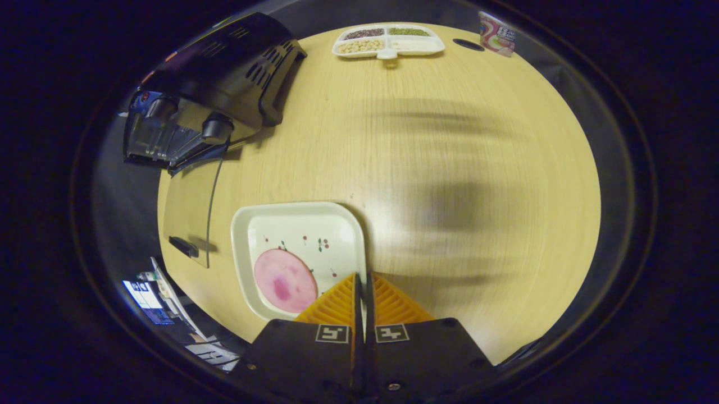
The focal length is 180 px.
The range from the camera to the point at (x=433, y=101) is 135 mm.
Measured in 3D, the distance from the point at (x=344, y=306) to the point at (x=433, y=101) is 207 mm.
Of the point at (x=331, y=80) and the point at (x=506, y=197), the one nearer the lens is the point at (x=506, y=197).
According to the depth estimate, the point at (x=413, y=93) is 140 mm from the camera.
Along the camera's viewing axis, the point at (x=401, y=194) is 140 mm out.
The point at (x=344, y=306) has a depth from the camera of 95 mm.
